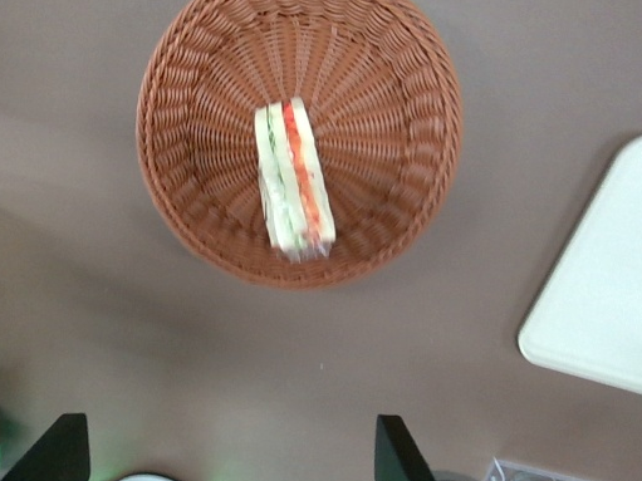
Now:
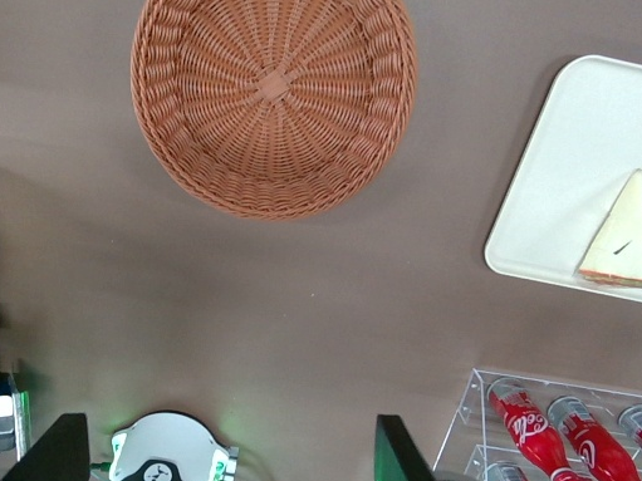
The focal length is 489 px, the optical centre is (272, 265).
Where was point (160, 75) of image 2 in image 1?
[170, 121]
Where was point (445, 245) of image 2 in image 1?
[474, 326]
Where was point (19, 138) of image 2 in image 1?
[12, 173]
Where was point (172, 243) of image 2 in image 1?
[171, 298]
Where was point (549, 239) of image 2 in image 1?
[593, 330]
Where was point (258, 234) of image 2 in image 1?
[266, 297]
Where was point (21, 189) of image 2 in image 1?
[11, 227]
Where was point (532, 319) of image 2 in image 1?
[565, 414]
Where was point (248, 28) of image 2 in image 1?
[272, 75]
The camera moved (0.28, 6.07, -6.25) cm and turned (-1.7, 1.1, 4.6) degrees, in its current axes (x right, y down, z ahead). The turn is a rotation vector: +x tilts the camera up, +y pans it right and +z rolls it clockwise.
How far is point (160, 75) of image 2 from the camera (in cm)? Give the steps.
In image 1: (170, 121)
Lens distortion: small
Without the rotation = (170, 121) rotated by (1.7, -1.1, -4.6) degrees = (147, 114)
Parallax in y = 114 - 75 = 39 px
Pixels from centre = 114 - 265 = -151 px
Depth = (focal length · move down - pixels from centre · move ahead) / parallax = (489 · 6.07 - (-151) · (-6.25)) / 39 = (2968.23 - 943.75) / 39 = 2024.48 / 39 = 51.9 cm
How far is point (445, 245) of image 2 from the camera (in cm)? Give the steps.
In image 1: (474, 326)
Lens distortion: small
Without the rotation = (474, 326) rotated by (1.7, -1.1, -4.6) degrees = (466, 295)
Parallax in y = 295 - 245 = 50 px
Pixels from centre = 295 - 265 = 30 px
Depth = (focal length · move down - pixels from centre · move ahead) / parallax = (489 · 6.07 - 30 · (-6.25)) / 50 = (2968.23 - (-187.5)) / 50 = 3155.73 / 50 = 63.1 cm
